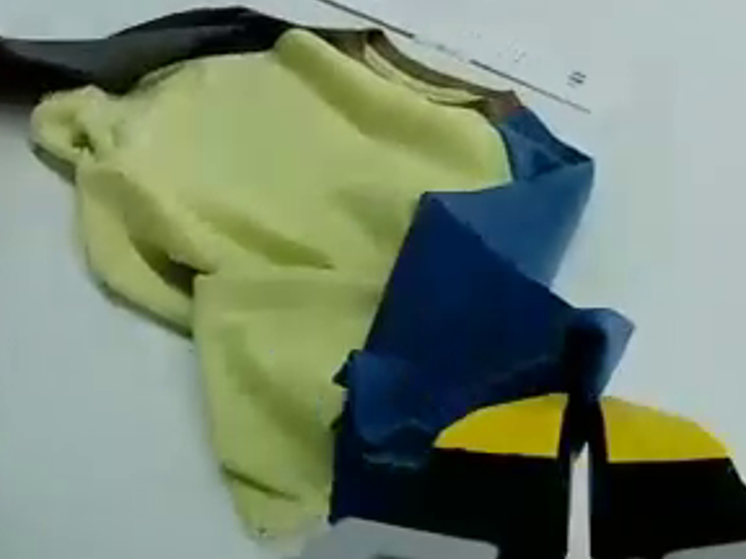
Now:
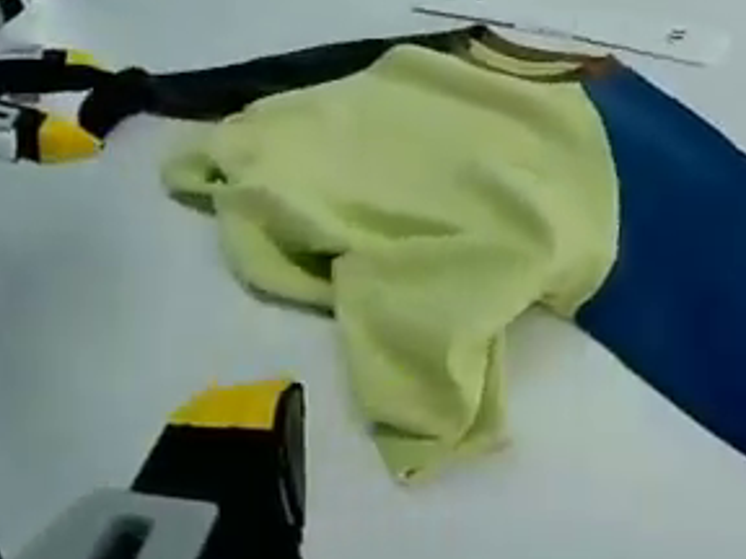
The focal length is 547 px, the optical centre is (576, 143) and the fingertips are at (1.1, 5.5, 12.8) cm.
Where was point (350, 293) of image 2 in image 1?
[212, 318]
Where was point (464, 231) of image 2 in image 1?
[343, 268]
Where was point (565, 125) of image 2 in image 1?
[464, 162]
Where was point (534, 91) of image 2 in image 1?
[435, 117]
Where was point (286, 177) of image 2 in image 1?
[157, 168]
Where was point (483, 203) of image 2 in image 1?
[365, 238]
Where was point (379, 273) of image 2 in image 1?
[246, 300]
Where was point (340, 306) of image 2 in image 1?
[200, 330]
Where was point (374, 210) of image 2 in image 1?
[247, 226]
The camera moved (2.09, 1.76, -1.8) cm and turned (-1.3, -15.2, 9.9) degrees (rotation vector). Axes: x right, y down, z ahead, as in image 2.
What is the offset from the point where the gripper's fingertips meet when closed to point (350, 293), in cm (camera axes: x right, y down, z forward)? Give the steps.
Match in image 1: (212, 318)
Lens distortion: too large to triangulate
Depth ≈ 22.5 cm
Right of the camera ≈ -10.1 cm
Down from the camera ≈ 6.8 cm
From the fingertips = (right, down, depth) − fingertips = (-10.1, 6.8, 22.5) − (1.1, 5.5, 12.8) = (-11.2, 1.3, 9.7) cm
Between the fingers? no
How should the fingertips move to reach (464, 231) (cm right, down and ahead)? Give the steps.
Match in image 1: (343, 268)
Lens distortion: too large to triangulate
Depth ≈ 26.7 cm
Right of the camera ≈ -5.6 cm
Down from the camera ≈ 4.4 cm
From the fingertips = (right, down, depth) − fingertips = (-5.6, 4.4, 26.7) − (1.1, 5.5, 12.8) = (-6.7, -1.1, 13.9) cm
Between the fingers? no
